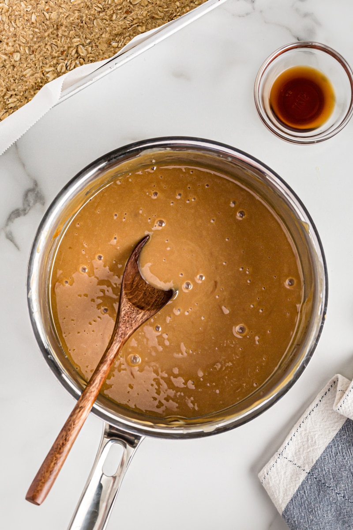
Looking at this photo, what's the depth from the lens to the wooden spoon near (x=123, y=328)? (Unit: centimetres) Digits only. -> 48.0
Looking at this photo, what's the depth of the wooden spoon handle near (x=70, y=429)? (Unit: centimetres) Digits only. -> 42.2
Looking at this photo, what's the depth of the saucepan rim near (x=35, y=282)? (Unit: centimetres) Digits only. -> 49.4
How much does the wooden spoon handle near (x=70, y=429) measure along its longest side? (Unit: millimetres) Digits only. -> 112
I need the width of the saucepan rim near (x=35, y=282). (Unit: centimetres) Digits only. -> 21.6
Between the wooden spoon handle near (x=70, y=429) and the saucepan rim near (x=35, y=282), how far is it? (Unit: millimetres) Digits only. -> 120
